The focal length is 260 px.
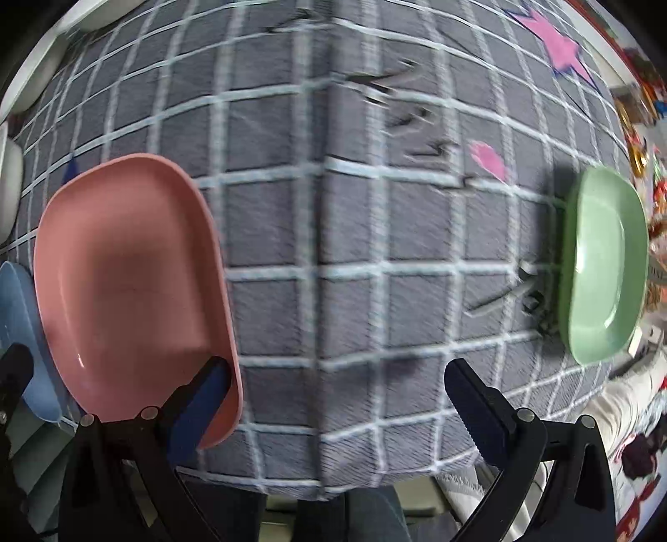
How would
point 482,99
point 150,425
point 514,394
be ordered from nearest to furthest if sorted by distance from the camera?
point 150,425 → point 482,99 → point 514,394

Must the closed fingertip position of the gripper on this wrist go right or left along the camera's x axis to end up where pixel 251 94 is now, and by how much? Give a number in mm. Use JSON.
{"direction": "left", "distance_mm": 42}

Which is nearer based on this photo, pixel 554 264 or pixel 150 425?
pixel 150 425

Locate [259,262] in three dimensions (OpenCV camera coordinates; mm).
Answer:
(-34, -9, 113)

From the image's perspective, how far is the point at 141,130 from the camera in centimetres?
9.9

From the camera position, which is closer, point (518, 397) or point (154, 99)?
point (154, 99)

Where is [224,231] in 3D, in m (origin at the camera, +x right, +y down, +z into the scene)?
(-0.051, -0.023, 0.110)

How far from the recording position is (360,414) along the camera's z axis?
0.12m

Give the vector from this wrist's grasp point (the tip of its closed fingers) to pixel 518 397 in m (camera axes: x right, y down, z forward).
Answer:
(0.125, 0.043, 0.000)

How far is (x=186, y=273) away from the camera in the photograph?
110 millimetres

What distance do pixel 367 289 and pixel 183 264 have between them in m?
0.09

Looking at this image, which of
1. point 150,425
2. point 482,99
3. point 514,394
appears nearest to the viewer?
point 150,425

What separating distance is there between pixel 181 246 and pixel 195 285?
2.1 cm

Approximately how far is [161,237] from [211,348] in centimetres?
6.2

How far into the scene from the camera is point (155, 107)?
0.314ft

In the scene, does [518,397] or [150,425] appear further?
[518,397]

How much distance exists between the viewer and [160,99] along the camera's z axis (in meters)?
0.09

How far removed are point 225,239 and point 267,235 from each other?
21mm

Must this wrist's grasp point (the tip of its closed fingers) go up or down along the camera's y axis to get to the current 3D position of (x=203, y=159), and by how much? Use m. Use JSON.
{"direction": "up", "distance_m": 0.096}

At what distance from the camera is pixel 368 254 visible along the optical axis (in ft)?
0.36

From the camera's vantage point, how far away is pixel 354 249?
0.11m

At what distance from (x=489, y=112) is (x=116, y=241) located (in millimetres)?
214

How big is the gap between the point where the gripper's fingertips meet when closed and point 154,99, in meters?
0.18

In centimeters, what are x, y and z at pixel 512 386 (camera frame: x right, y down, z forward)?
(11.6, 6.9, 12.7)

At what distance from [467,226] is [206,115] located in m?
0.14

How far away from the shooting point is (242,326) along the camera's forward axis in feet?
0.39

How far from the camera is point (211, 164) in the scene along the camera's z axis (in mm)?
104
